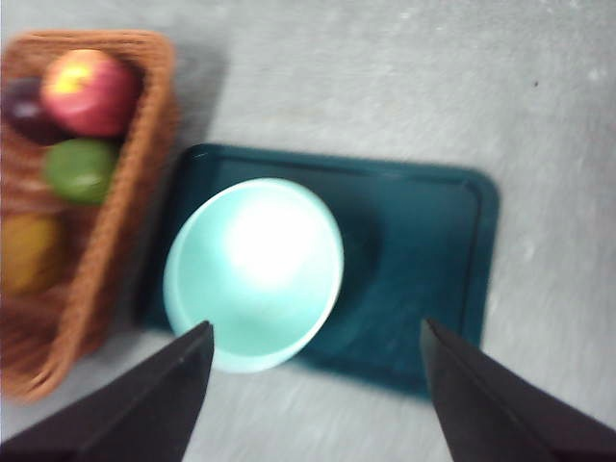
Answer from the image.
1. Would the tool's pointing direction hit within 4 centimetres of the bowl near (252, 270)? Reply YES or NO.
NO
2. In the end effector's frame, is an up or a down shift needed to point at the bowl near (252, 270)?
down
